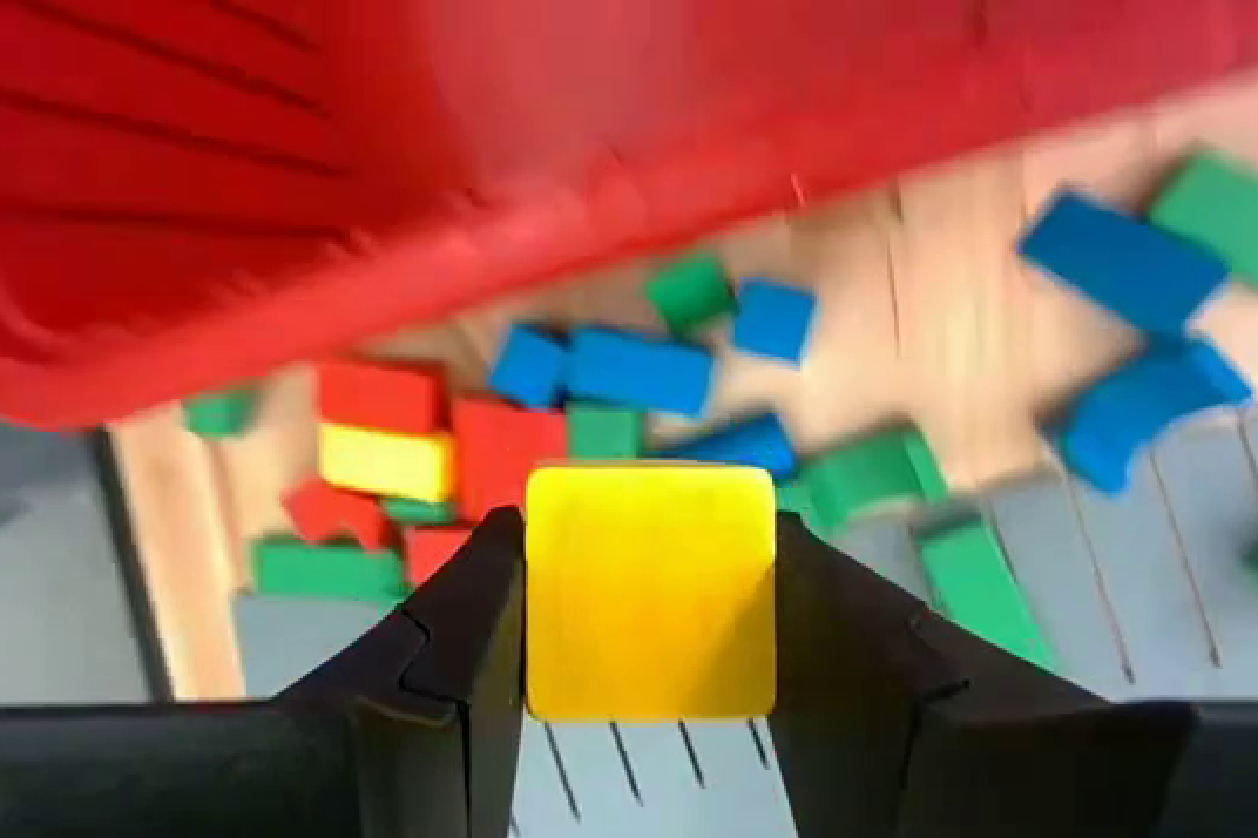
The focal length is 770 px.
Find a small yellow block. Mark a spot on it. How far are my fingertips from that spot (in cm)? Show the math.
Where the fingertips would meet: pixel (656, 550), depth: about 10.9 cm
Small yellow block: pixel (374, 461), depth: about 36.4 cm
Ahead = object depth - fingertip depth = 36.4 - 10.9 = 25.5 cm
Right of the fingertips: about -10.9 cm
Down from the fingertips: about 0.1 cm
Distance = sqrt(ahead^2 + right^2 + down^2) = sqrt(25.5^2 + (-10.9)^2 + 0.1^2) = 27.7 cm
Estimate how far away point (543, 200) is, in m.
0.15
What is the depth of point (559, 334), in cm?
35.7
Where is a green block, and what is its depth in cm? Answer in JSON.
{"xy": [1233, 212], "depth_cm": 27.9}
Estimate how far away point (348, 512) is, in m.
0.38
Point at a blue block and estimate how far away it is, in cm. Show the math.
Pixel: (1125, 261)
Edge pixels: (1048, 211), (1199, 306)
Apparent size = sqrt((1199 - 1048)^2 + (306 - 211)^2) = 178 px
Actual size: about 6.4 cm
Distance = focal length * actual size / apparent size = 770 * 6.4 / 178 = 27.7 cm
